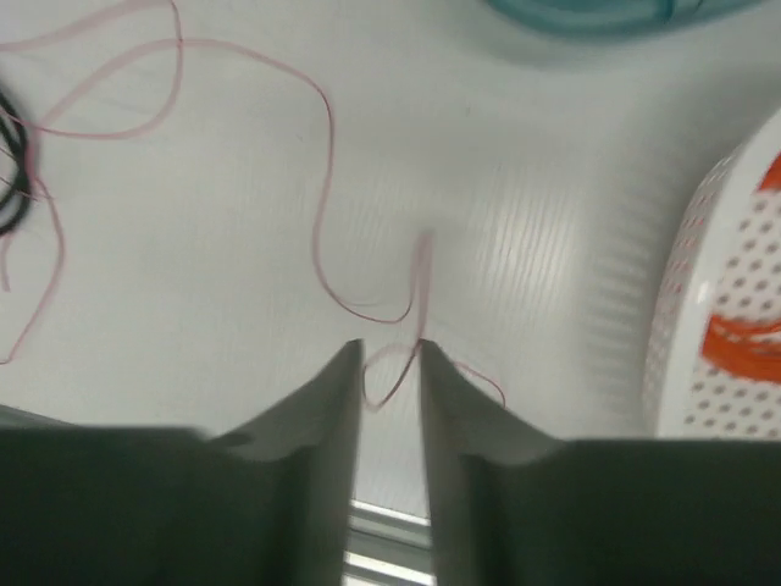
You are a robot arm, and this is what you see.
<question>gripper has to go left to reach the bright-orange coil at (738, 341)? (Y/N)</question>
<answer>N</answer>
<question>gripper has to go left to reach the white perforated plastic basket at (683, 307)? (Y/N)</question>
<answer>N</answer>
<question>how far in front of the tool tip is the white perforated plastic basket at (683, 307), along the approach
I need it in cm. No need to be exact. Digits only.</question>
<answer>4</answer>
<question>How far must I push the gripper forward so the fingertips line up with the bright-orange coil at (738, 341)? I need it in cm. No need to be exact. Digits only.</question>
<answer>7</answer>
